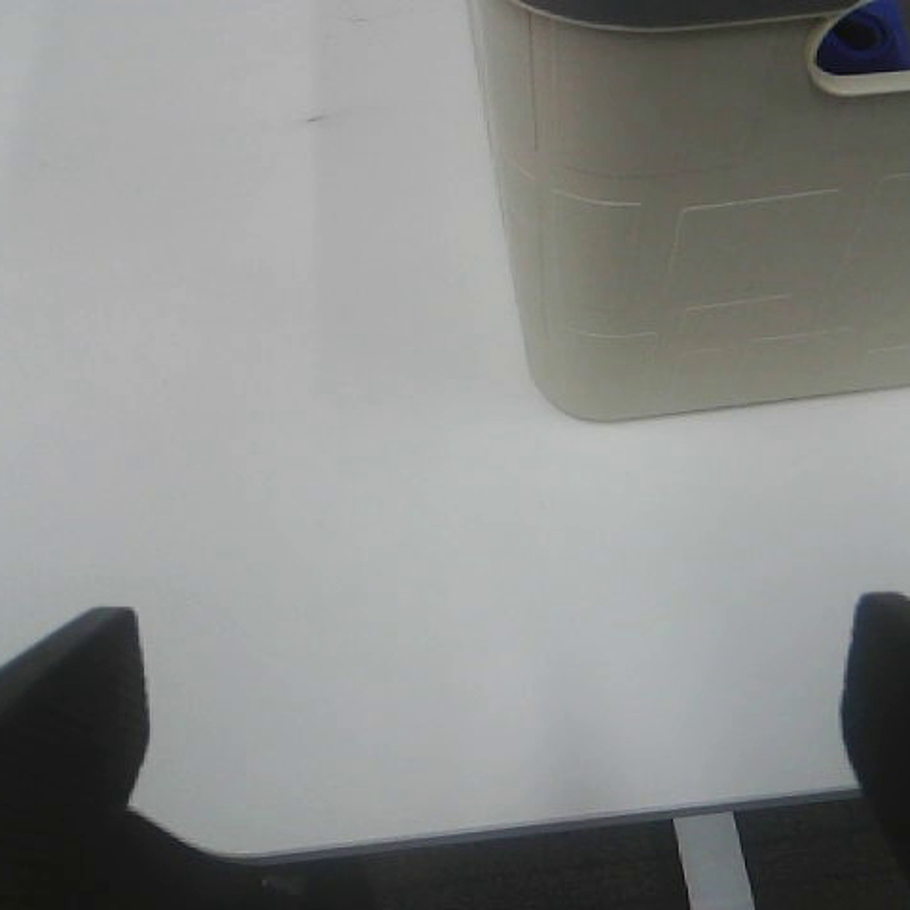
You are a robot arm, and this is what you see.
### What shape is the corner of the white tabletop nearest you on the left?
Rounded

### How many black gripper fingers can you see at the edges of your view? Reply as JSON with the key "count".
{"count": 2}

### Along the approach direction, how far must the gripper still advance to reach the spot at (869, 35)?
It's 0.321 m.

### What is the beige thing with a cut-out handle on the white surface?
A plastic storage bin

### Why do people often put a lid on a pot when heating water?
A lid traps heat, so the water boils sooner.

